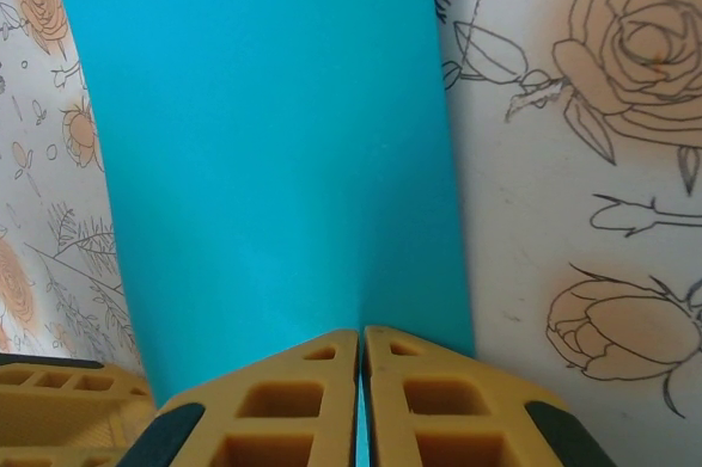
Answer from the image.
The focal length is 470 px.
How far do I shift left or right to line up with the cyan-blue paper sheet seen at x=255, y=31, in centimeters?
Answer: 2.0 cm to the left
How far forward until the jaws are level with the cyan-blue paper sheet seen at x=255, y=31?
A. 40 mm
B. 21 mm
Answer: B
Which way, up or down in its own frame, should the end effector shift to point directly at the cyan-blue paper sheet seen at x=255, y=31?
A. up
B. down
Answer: A
